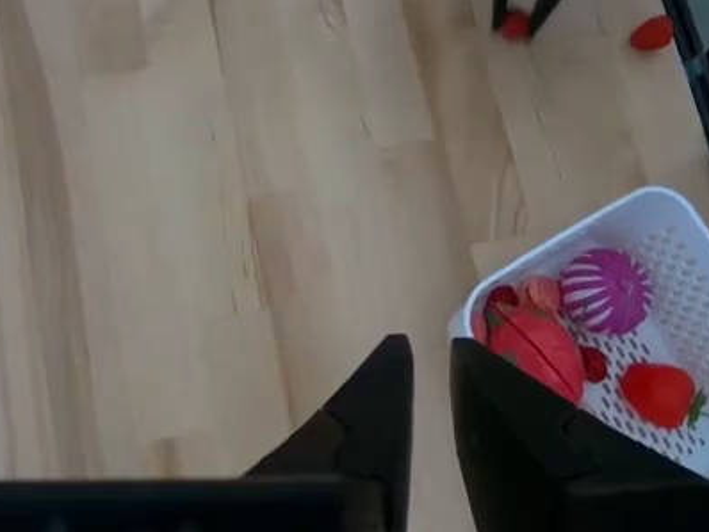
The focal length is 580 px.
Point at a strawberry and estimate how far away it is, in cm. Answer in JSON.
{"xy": [658, 395], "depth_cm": 35.9}
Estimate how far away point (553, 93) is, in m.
0.419
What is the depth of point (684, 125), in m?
0.426
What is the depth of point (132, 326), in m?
0.359
